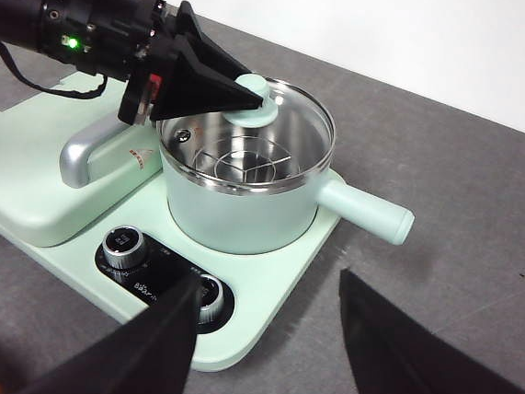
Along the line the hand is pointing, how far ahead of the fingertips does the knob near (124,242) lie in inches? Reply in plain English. Roughly 8.0 inches ahead of the tips.
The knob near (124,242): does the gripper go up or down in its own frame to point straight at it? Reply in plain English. Go down.
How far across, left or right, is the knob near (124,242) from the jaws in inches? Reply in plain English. 4.8 inches to the left.
